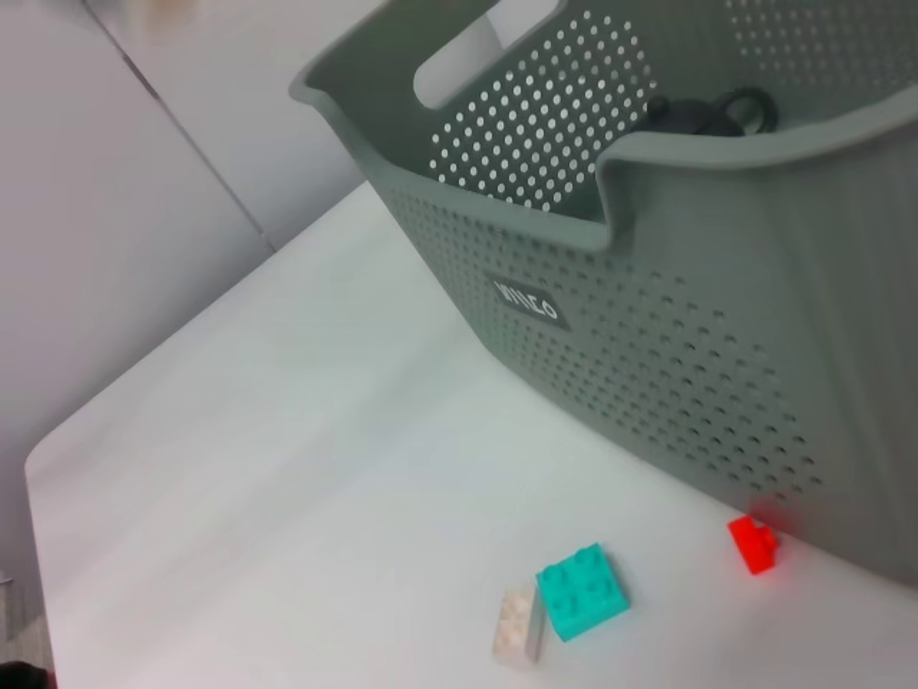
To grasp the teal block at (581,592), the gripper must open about 3cm.
